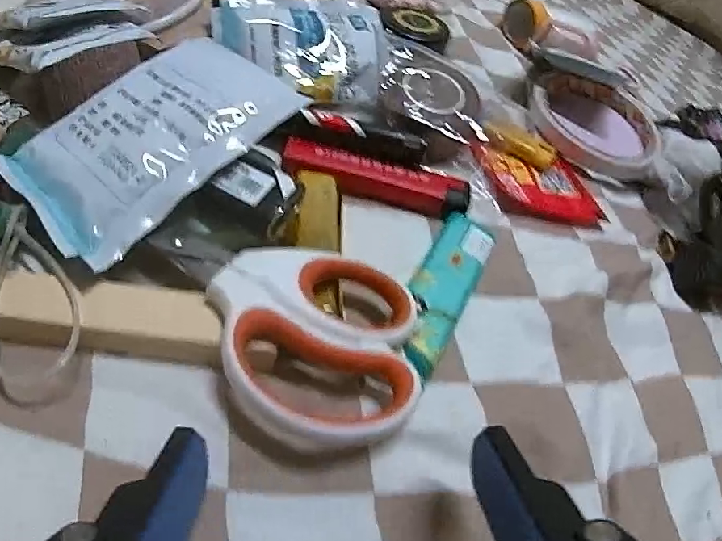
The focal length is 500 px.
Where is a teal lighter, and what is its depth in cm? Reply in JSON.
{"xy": [450, 284], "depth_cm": 17.3}
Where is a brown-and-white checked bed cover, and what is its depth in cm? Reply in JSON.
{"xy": [583, 369], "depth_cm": 17.2}
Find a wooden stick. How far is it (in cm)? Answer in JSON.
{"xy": [115, 312], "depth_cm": 13.1}
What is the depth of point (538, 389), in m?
0.16
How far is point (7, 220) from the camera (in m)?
0.13
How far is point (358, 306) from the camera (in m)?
0.16
